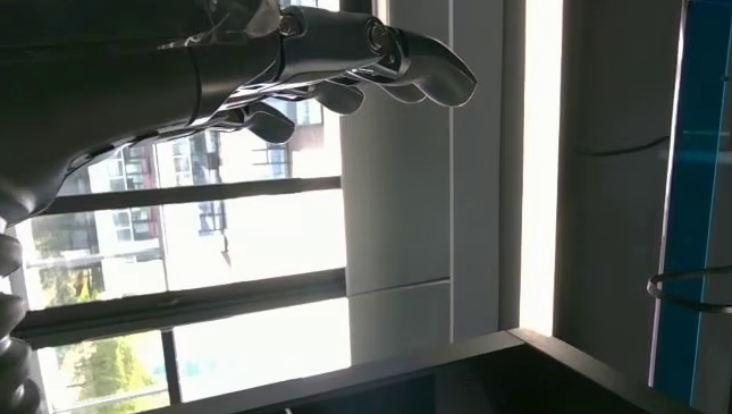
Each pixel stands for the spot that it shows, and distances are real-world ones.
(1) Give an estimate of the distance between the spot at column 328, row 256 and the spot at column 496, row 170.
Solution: Approximately 2.8 ft.
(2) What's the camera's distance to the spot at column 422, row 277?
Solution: Approximately 7.2 ft.
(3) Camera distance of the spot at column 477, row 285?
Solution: Approximately 7.2 ft.
